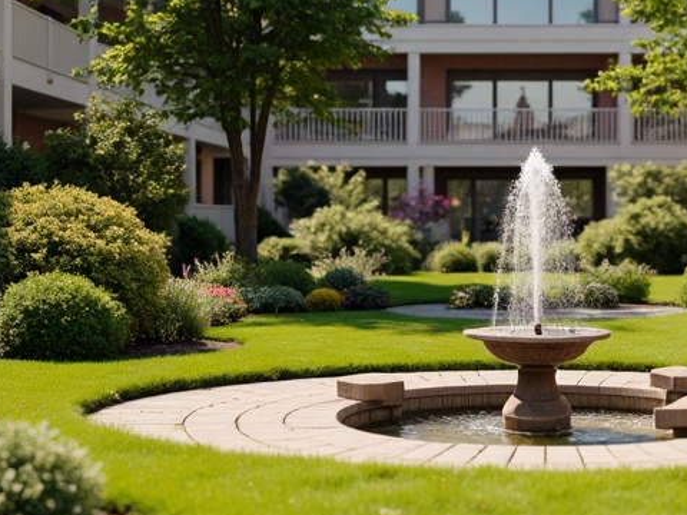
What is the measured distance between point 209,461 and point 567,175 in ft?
100

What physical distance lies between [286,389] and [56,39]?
14.7 metres

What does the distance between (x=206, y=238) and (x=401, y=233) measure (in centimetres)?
509

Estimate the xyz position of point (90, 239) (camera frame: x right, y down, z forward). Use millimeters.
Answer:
(-2729, -219, 14072)

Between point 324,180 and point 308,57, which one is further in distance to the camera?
point 324,180

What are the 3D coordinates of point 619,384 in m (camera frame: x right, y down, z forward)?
(2.43, 1.12, 10.75)

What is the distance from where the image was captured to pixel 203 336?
49.7 ft

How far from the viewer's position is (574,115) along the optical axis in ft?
112

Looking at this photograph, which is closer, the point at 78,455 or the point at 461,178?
the point at 78,455

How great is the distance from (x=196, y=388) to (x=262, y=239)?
19.7 metres

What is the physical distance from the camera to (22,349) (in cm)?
1300

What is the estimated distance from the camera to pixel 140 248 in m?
14.3

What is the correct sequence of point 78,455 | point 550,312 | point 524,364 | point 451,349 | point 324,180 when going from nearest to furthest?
point 78,455 < point 524,364 < point 451,349 < point 550,312 < point 324,180

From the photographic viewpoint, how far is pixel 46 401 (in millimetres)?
9775

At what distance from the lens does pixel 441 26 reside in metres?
34.8

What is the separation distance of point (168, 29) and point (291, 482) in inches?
609

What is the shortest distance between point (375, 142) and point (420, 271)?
21.8 feet

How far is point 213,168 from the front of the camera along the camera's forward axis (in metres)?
40.0

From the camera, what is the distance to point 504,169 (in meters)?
36.4

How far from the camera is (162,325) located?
14.4m

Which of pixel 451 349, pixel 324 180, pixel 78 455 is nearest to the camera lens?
pixel 78 455

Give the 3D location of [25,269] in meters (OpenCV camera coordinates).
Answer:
(-3.40, 0.11, 14.01)

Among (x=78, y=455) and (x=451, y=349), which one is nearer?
(x=78, y=455)
